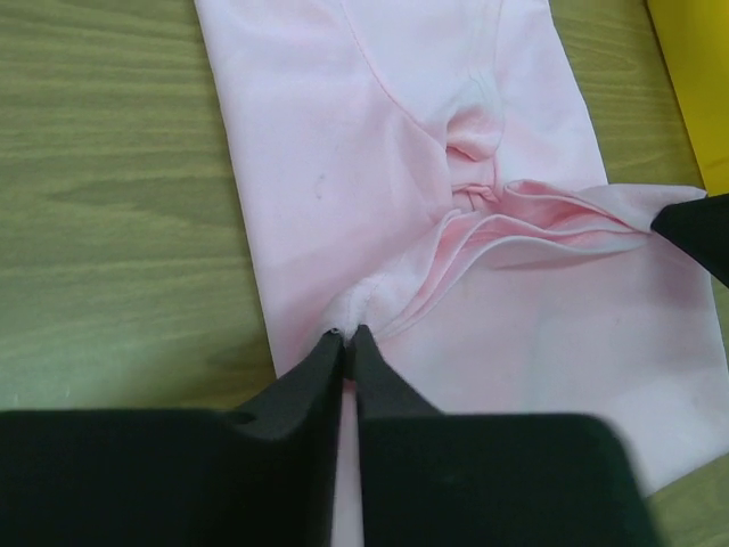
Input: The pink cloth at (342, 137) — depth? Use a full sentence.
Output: The depth of the pink cloth at (342, 137) is 21.6cm.
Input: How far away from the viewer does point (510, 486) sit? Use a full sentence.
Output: The depth at point (510, 486) is 3.0cm.
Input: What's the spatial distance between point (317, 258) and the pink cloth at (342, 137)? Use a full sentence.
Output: Measured point to point, point (317, 258) and the pink cloth at (342, 137) are 6.2cm apart.
